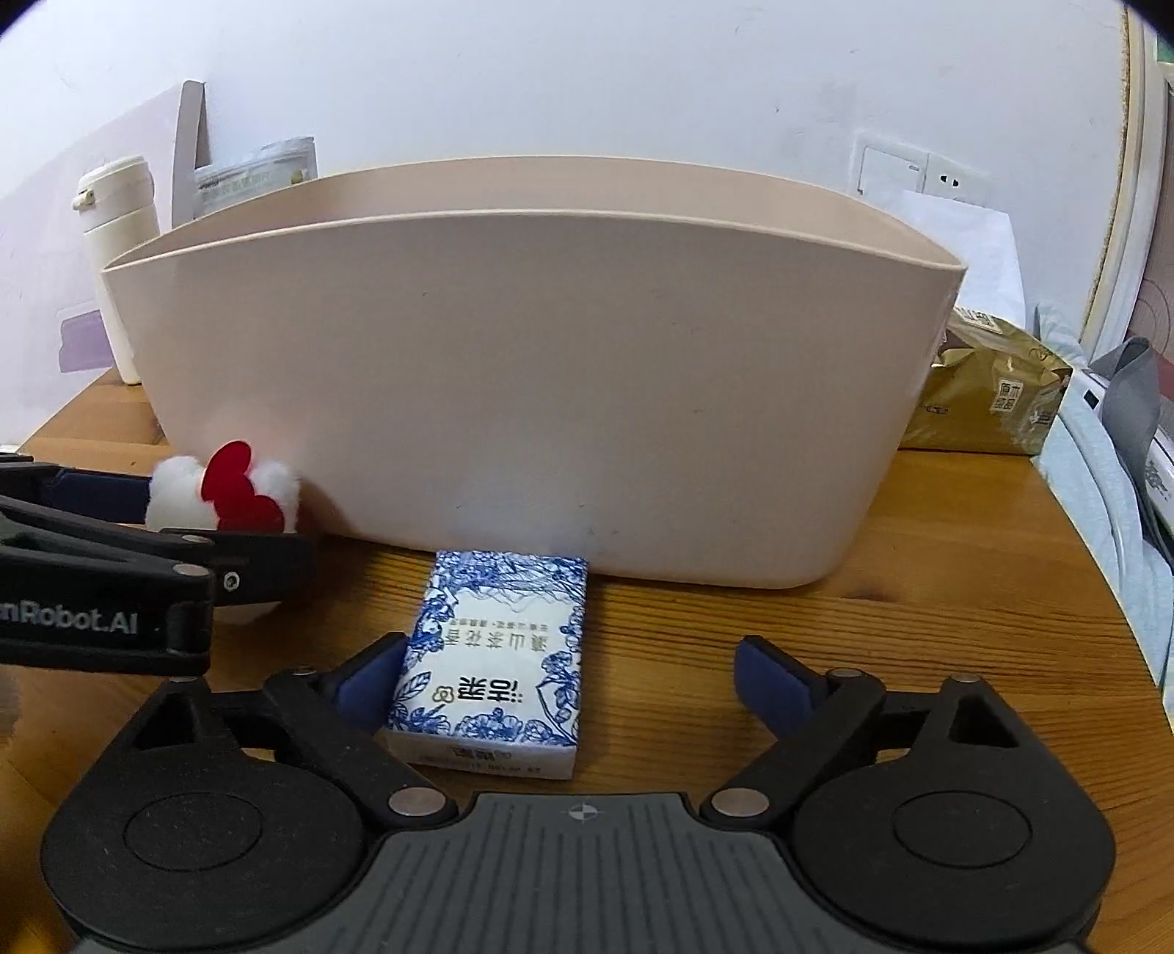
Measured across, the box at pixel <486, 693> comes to 1.6 inches.
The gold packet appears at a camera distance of 8.7 inches.
